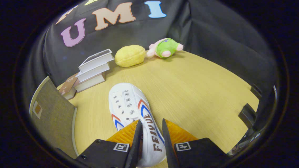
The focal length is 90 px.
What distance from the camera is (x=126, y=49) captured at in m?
0.37

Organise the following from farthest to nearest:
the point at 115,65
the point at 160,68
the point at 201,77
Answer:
1. the point at 115,65
2. the point at 160,68
3. the point at 201,77

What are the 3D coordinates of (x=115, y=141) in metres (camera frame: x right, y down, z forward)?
(-0.039, 0.073, 0.071)

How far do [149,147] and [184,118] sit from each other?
0.375 ft

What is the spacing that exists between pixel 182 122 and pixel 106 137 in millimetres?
177

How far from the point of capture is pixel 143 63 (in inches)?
16.06

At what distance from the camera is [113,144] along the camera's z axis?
0.06 meters

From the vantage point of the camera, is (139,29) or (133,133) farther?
(139,29)

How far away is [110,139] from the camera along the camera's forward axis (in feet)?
0.24

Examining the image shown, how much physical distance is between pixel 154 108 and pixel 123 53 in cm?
31.0

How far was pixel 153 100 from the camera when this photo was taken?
0.22 meters

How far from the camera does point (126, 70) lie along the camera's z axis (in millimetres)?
387

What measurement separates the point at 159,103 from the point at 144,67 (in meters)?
0.22

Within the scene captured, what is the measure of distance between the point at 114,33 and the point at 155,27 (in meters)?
0.35

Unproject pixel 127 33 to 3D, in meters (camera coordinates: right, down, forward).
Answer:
(-0.182, -0.481, 0.576)

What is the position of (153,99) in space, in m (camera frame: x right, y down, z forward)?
(0.011, 0.046, 0.223)

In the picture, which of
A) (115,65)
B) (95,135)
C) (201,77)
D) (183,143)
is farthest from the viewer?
(115,65)

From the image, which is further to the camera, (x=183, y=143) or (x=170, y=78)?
(x=170, y=78)

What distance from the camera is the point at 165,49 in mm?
367

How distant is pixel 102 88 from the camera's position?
0.30 meters

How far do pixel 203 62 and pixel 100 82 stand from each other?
1.591 feet

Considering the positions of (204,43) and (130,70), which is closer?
(130,70)

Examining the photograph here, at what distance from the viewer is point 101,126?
16.9cm
